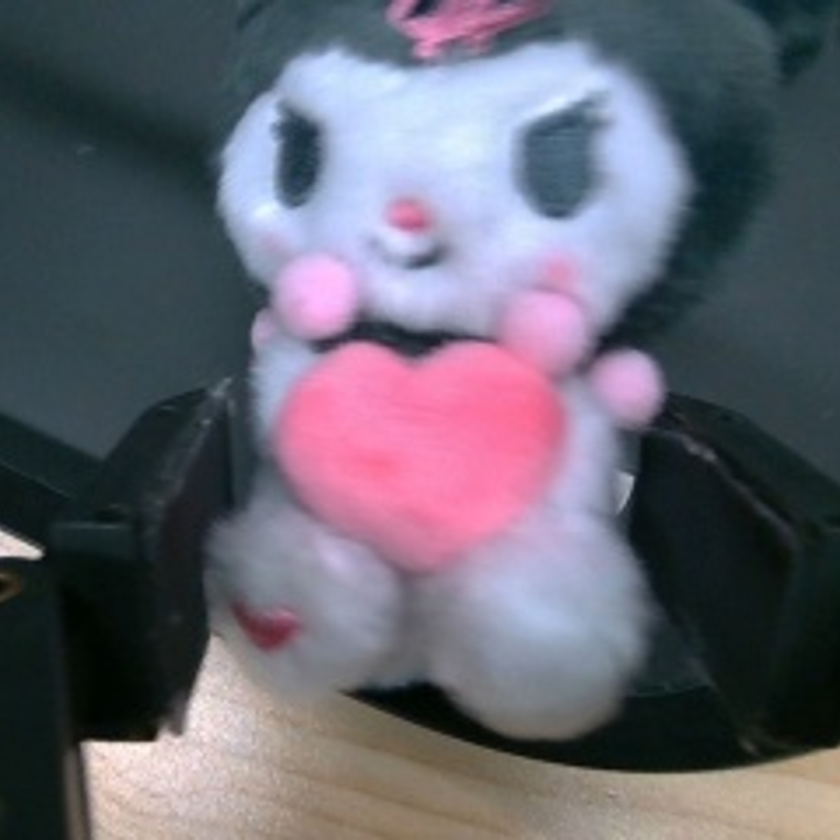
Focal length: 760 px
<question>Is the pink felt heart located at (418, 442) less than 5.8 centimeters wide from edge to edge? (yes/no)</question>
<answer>Yes</answer>
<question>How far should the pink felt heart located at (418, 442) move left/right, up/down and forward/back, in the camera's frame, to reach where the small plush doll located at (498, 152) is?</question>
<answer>Right: 0.9 centimeters / up: 3.2 centimeters / forward: 0.5 centimeters</answer>
